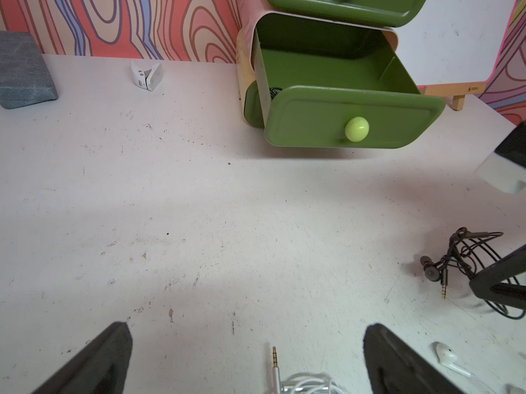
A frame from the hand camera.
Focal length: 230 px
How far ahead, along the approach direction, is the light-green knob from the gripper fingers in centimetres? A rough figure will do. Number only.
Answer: 19
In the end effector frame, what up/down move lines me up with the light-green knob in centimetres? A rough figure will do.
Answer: up 4
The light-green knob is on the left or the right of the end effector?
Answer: right
